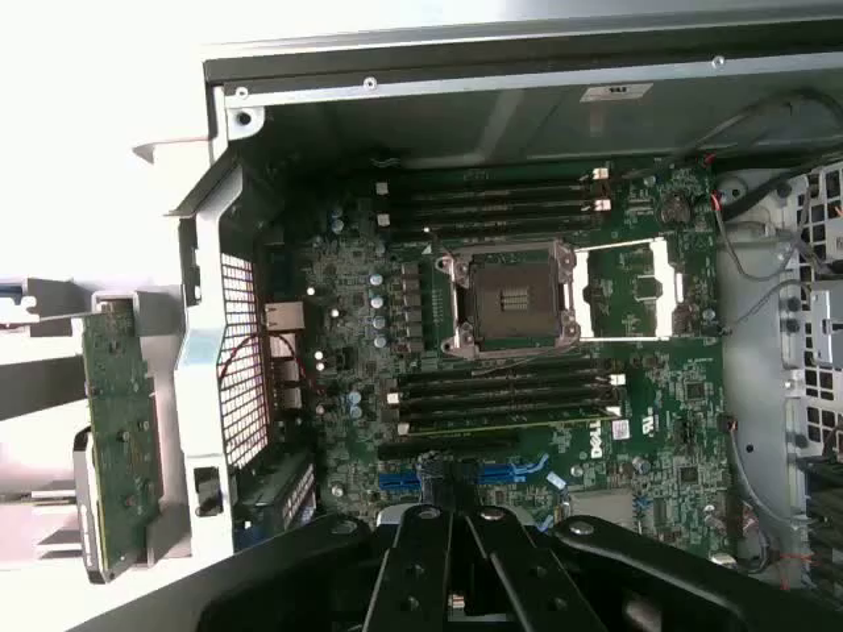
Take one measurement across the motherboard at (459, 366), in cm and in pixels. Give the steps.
Physical size ≈ 30.4 cm
Endpoints: (274, 374), (720, 355)
Size in the image = √((720 − 274)² + (374 − 355)²) = 446 px
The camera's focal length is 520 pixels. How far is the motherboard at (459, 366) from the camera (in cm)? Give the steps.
Distance = focal length × physical size ÷ size in the image = 520 × 30.4 ÷ 446 = 35.4 cm
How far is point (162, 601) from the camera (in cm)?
7.7
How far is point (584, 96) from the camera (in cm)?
24.5
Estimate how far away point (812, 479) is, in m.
0.31
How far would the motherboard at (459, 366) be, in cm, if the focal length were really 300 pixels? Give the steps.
Distance = focal length × physical size ÷ size in the image = 300 × 30.4 ÷ 446 = 20.4 cm
